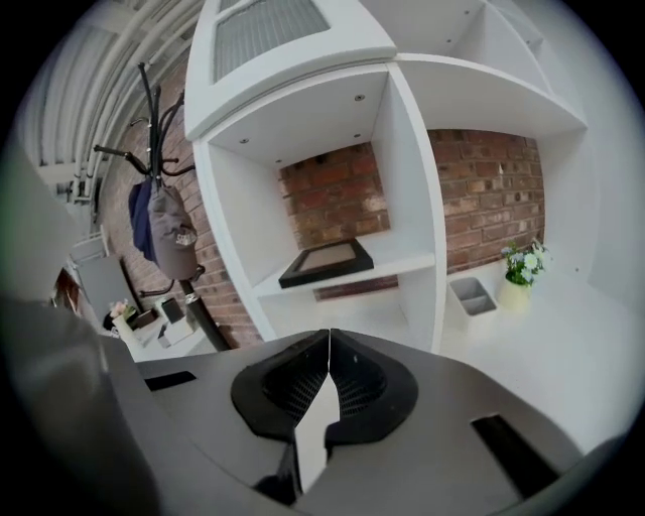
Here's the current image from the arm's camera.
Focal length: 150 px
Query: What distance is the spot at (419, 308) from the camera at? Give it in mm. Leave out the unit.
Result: 245
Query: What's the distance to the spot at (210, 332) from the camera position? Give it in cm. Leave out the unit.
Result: 37.1
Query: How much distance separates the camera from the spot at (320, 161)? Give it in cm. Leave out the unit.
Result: 40.9
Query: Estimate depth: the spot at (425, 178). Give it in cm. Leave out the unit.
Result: 13.7
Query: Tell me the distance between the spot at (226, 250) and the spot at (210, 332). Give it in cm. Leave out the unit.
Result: 37.2
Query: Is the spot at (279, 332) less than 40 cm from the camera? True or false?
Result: true
